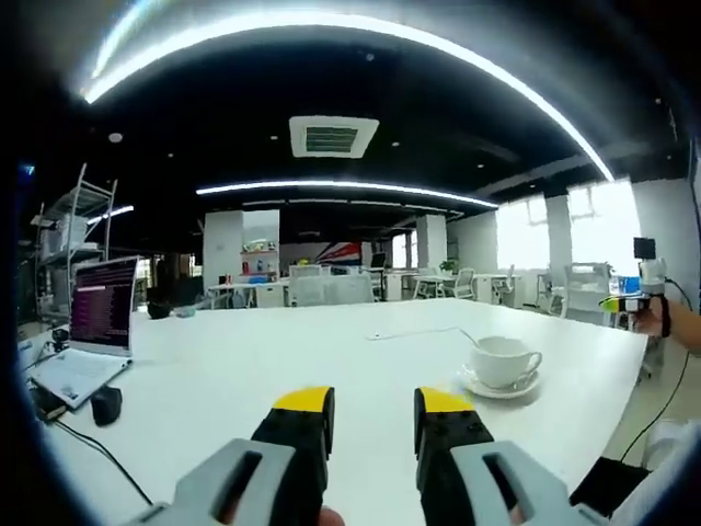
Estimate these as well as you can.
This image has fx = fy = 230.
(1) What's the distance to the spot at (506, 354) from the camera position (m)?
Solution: 0.34 meters
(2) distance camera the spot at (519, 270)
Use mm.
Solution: 4753 millimeters
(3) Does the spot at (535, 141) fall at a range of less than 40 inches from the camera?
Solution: no
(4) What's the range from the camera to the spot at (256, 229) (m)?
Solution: 3.80 meters
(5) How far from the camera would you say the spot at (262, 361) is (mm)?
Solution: 451 millimeters
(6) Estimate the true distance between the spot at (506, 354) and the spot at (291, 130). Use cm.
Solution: 265 centimeters
